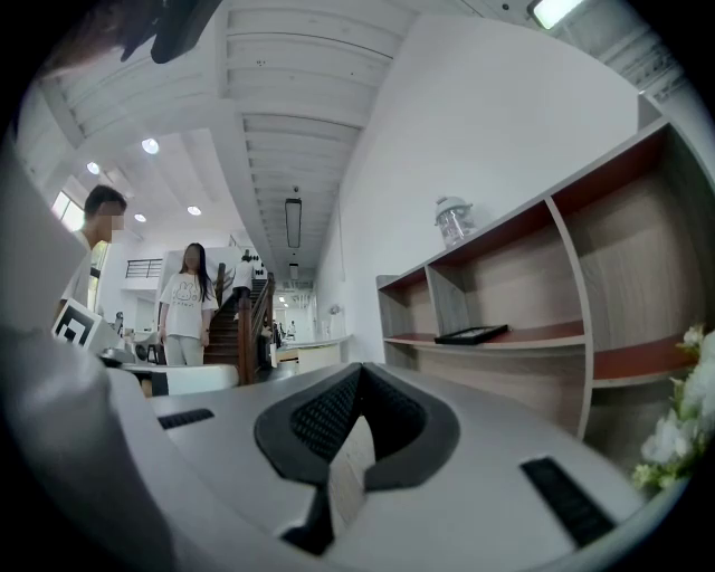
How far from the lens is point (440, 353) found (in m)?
0.525

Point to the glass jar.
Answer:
(451, 221)

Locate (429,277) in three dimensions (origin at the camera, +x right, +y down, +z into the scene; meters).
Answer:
(0.178, -0.014, 0.420)

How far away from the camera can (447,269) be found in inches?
17.56

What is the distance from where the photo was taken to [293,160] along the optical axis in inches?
60.14

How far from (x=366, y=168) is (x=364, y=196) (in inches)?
8.87

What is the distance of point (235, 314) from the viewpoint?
3.491 metres

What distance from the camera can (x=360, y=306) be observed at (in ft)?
4.208

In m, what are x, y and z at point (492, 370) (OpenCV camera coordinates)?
(0.344, 0.230, 0.346)

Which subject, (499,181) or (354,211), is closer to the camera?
(499,181)

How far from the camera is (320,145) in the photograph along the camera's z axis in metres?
1.417

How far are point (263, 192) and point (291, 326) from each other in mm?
3661

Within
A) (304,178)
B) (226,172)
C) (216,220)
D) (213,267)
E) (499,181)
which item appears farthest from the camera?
(216,220)

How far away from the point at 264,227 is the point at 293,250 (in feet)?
3.320

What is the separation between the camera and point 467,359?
0.424 m

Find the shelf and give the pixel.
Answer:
[564, 294]

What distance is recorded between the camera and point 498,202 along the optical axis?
0.331 meters

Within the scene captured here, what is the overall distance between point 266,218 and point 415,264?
2628mm

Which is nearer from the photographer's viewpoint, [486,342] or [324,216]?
[486,342]
